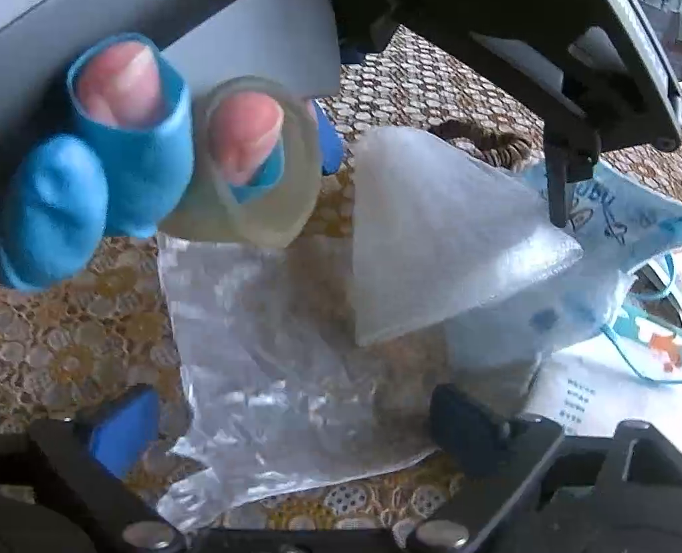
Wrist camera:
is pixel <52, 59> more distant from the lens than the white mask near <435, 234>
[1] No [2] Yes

1

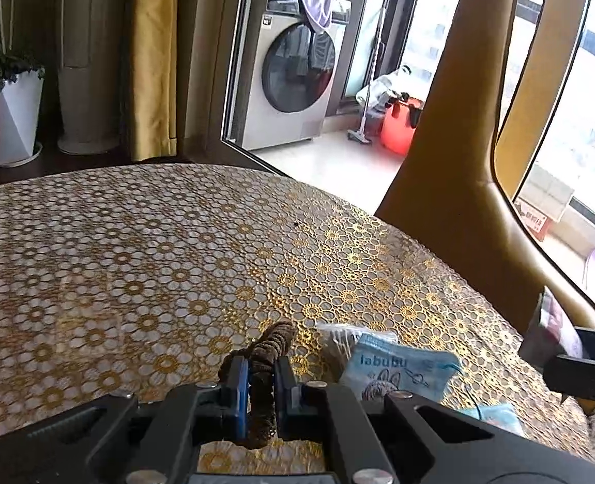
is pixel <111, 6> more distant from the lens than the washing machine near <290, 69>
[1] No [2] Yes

1

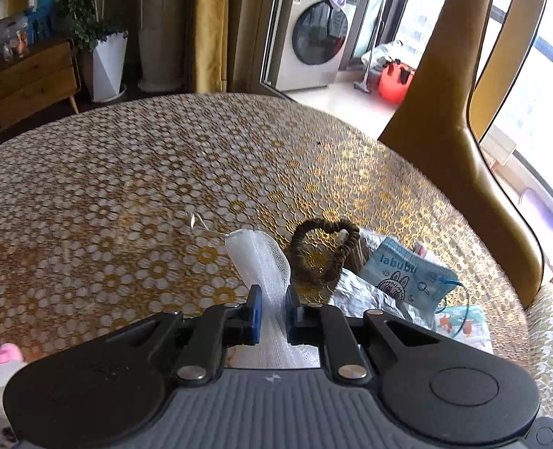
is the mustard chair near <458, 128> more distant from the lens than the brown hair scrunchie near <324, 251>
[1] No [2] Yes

2

